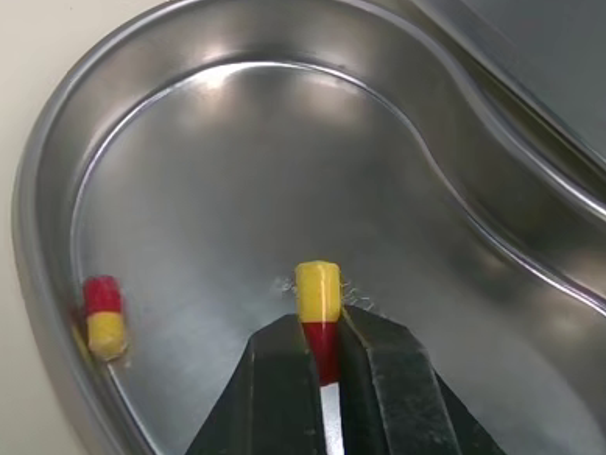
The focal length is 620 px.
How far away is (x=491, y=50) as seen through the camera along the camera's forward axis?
0.156 m

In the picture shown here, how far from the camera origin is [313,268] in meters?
0.102

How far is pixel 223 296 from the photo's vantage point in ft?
0.451

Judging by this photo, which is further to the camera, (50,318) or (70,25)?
(70,25)

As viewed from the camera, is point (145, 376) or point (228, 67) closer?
point (145, 376)

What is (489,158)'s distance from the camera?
0.149m

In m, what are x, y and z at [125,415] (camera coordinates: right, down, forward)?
(-0.034, 0.036, 0.114)

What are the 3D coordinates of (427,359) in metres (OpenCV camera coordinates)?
(0.015, 0.016, 0.076)

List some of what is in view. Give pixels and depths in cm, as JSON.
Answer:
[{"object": "kidney dish", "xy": [45, 220], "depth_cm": 12.6}, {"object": "red-yellow capsule", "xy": [317, 292], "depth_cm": 9.8}]

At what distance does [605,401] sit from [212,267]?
0.090 metres

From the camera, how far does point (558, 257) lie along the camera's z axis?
146 mm

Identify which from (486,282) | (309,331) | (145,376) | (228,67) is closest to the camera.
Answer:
(309,331)

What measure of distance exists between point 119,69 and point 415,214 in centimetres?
8.1

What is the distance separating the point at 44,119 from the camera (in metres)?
0.134

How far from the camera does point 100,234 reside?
0.138m

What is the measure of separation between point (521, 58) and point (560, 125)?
0.070 feet

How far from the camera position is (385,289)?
142 millimetres

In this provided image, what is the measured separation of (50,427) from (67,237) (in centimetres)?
4.1
